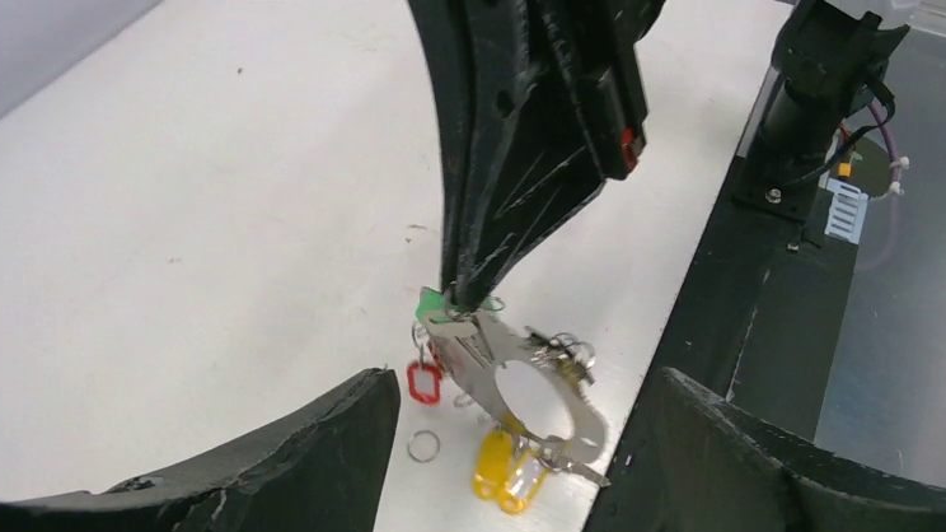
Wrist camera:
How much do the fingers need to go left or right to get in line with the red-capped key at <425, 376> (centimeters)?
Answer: Roughly 7.9cm to the left for the red-capped key at <425, 376>.
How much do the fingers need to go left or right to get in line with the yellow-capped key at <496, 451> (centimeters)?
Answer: Roughly 2.2cm to the left for the yellow-capped key at <496, 451>.
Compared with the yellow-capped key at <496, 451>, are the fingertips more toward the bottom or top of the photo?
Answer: The fingertips are nearer the top of the photo than the yellow-capped key at <496, 451>.
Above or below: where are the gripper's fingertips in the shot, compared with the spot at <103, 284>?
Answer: The gripper's fingertips appear below the spot at <103, 284> in the shot.
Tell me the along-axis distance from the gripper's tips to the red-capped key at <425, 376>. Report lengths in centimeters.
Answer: About 15.2cm.
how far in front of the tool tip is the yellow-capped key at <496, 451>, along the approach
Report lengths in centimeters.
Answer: 9.5cm ahead.
